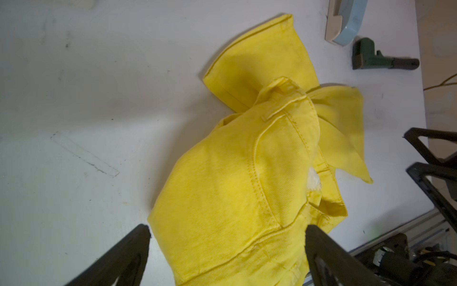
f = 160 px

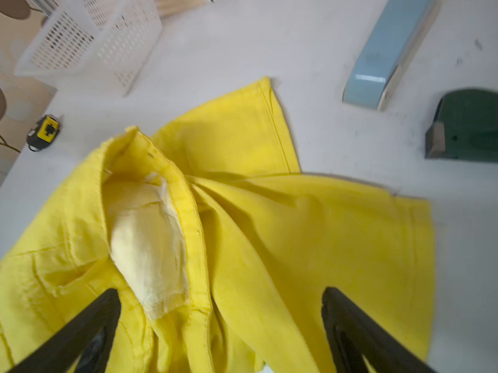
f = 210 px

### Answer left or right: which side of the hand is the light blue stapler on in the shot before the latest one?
Right

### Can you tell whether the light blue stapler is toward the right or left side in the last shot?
Right

